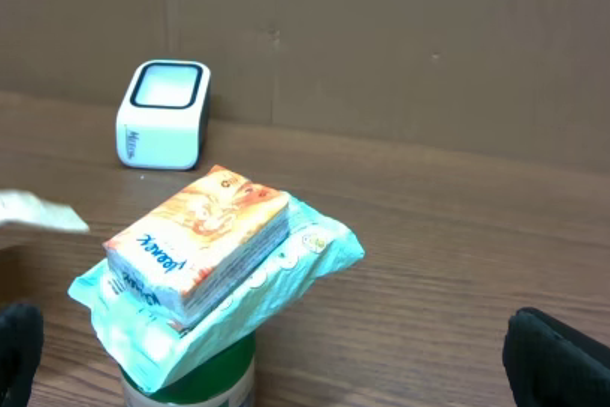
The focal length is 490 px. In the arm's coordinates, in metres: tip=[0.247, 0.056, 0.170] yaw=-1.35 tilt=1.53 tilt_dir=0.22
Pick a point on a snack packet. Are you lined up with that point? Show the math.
Snack packet: at (157, 349)
Where the gripper would land if it went straight down: below the image
Gap right in the image ≈ -0.044 m
Gap up in the image ≈ 0.068 m
Image right, in the arm's axes = (cos(yaw), sin(yaw)) = (cos(-1.35), sin(-1.35)) = (0.219, -0.976)
Image up, in the arm's axes = (-sin(yaw), cos(yaw)) = (0.976, 0.219)
Move = gap right × image right + gap up × image up = -0.044 × (0.219, -0.976) + 0.068 × (0.976, 0.219) = (0.057, 0.058) m
Target = tip + move = (0.247, 0.056) + (0.057, 0.058) = (0.304, 0.114) m
Distance to move = √(0.057² + 0.058²) = 0.081 m
Lined up (within 0.02 m)? 0.081 ≥ 0.02, so no
